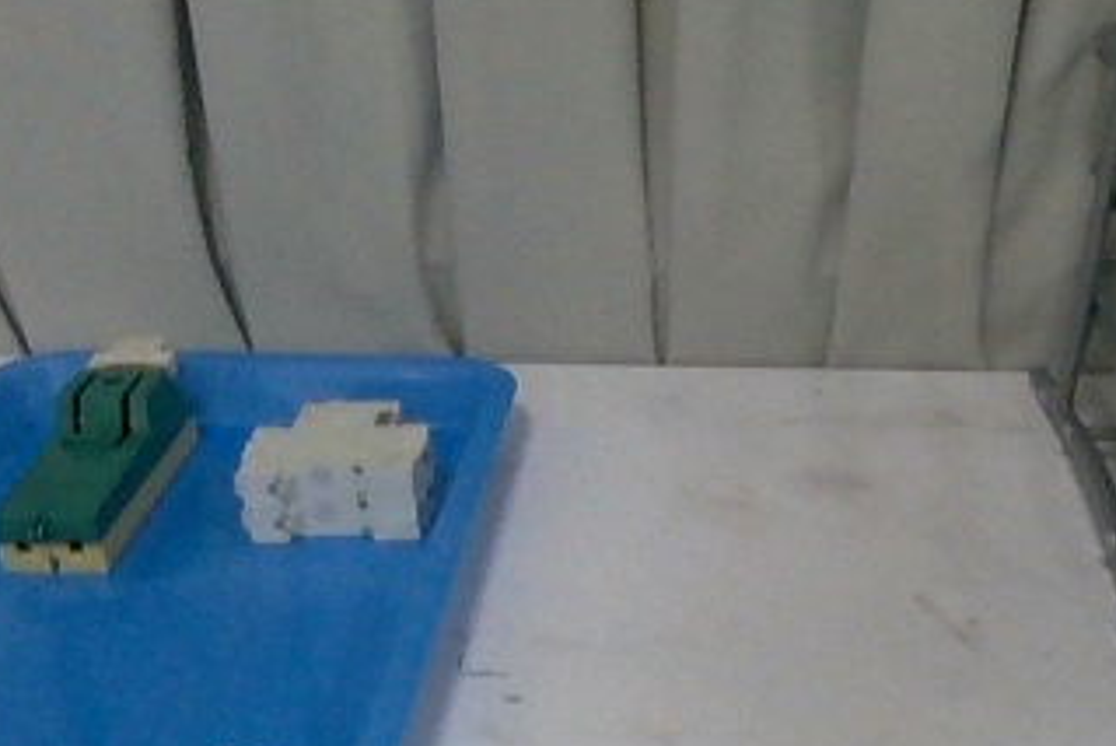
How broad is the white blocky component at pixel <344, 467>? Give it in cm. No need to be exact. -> 8 cm
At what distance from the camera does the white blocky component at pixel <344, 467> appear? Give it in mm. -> 604 mm
